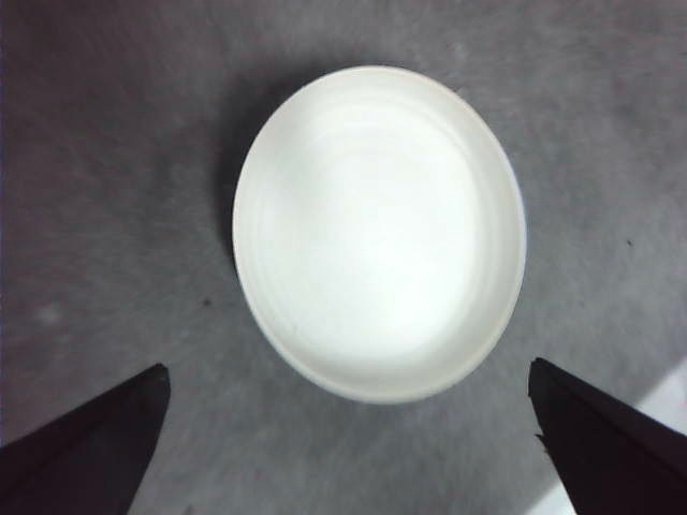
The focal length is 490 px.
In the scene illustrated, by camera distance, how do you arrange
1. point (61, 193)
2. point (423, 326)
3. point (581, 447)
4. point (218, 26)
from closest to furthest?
point (581, 447), point (61, 193), point (218, 26), point (423, 326)

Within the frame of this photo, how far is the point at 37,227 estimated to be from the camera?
0.26 metres

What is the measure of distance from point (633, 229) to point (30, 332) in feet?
1.46

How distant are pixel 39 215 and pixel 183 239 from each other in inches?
2.85

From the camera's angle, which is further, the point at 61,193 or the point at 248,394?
the point at 248,394

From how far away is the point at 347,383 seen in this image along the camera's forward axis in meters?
0.30

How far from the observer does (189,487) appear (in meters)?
0.28

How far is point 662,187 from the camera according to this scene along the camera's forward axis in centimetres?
43.3

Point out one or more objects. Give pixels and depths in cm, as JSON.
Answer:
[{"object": "white plate", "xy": [379, 231], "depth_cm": 32.1}]

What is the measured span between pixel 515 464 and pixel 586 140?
264 mm

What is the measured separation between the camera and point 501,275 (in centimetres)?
34.1

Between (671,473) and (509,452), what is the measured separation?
32.4cm

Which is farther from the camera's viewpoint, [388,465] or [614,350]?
[614,350]

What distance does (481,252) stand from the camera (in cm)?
34.4

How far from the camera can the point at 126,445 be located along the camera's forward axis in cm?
10.3

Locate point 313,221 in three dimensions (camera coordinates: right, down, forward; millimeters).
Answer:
(-23, -23, 303)

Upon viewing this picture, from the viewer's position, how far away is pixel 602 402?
96 mm

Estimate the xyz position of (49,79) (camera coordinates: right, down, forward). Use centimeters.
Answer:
(-16.1, -9.5, 26.0)
